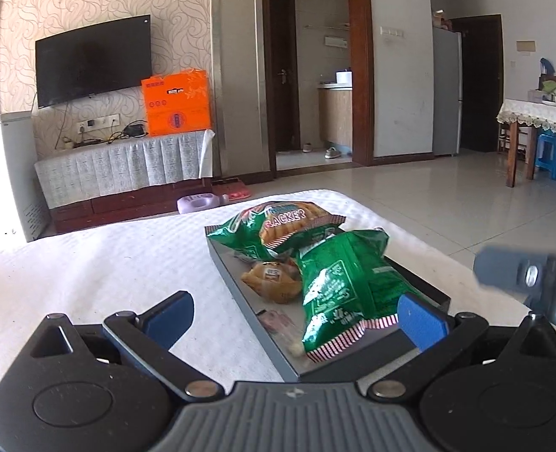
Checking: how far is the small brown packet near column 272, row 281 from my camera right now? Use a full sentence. The photo places the small brown packet near column 272, row 281 at a depth of 342 mm.
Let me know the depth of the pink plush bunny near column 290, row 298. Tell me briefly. This photo doesn't show any pink plush bunny.
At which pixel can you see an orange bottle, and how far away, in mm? I can't answer that: there isn't an orange bottle in the photo.
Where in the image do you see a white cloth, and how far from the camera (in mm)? column 98, row 269, 457 mm
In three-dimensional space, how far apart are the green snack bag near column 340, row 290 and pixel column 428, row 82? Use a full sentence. The 3D distance between the green snack bag near column 340, row 290 and pixel column 428, row 82 comes to 3253 mm.
